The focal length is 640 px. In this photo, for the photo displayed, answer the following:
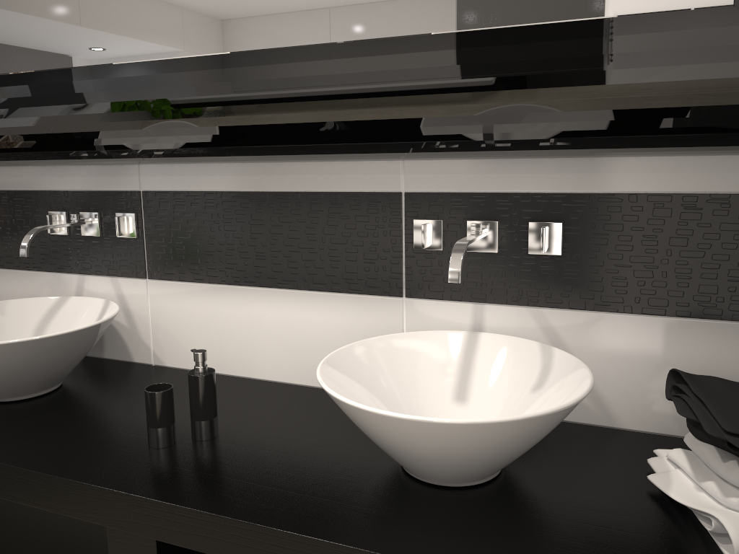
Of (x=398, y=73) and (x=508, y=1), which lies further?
(x=398, y=73)

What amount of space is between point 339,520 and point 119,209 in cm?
129

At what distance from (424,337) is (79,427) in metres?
0.88

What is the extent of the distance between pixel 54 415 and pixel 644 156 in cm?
158

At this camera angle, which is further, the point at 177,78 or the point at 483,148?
the point at 177,78

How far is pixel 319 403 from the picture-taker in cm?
171

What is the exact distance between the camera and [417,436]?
111cm

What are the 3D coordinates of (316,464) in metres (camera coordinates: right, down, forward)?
(-0.11, 0.45, 1.36)

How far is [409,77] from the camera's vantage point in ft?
4.39

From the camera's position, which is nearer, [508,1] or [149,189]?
[508,1]

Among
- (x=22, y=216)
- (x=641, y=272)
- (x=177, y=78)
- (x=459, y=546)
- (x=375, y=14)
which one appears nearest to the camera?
(x=459, y=546)

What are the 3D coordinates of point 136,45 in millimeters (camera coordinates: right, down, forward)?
(-574, -521, 1579)

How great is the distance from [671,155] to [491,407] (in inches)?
26.5

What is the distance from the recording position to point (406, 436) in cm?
112

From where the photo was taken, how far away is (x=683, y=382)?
1.38 meters

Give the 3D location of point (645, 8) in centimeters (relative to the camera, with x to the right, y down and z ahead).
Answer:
(49, -44, 114)

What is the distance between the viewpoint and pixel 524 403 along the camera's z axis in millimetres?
1401

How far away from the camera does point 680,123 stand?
1207 mm

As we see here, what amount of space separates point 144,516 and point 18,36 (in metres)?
1.30

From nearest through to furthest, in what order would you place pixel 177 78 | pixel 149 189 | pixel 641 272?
pixel 641 272 → pixel 177 78 → pixel 149 189

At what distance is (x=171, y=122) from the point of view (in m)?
1.62

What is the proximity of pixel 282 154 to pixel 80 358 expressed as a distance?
2.74 feet

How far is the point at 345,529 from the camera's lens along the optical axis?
112cm
